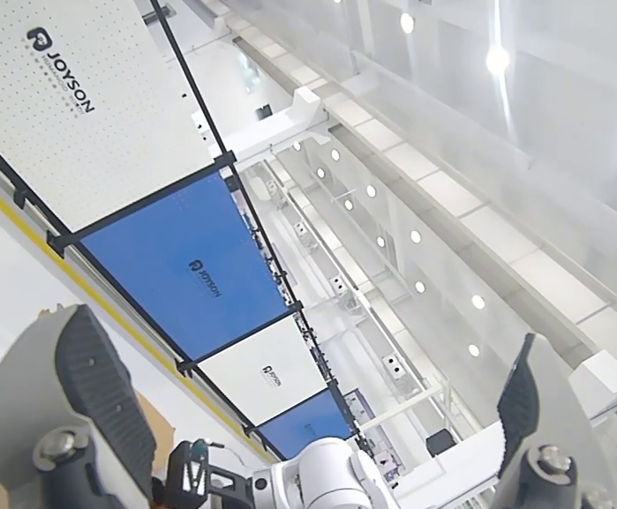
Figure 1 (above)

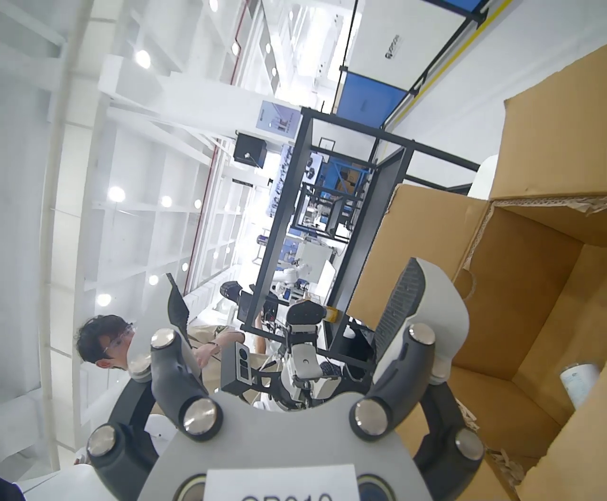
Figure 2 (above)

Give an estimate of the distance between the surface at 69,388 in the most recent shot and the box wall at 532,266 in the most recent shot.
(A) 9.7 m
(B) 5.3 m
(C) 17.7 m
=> B
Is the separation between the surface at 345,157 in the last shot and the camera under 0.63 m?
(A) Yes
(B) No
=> B
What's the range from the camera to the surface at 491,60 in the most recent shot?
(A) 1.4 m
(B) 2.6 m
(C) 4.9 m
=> A
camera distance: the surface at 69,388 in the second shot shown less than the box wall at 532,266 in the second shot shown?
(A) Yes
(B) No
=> B
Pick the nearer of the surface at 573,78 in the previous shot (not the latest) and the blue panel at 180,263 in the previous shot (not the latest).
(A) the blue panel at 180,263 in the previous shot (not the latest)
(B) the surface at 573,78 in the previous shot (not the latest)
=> A
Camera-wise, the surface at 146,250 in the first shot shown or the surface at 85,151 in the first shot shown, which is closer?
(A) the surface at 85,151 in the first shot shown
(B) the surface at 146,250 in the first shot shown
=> A
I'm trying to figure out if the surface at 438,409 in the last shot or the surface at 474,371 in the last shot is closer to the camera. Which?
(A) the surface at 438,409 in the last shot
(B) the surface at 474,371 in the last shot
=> A
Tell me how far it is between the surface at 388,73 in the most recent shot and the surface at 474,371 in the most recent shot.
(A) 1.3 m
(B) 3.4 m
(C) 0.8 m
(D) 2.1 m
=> B
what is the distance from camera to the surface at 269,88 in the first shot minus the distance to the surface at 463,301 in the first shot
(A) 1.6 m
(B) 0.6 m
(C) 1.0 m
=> A
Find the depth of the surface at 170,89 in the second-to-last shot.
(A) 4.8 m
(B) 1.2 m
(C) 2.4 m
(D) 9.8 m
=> C
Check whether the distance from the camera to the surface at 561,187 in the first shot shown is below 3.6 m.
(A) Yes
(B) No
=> B
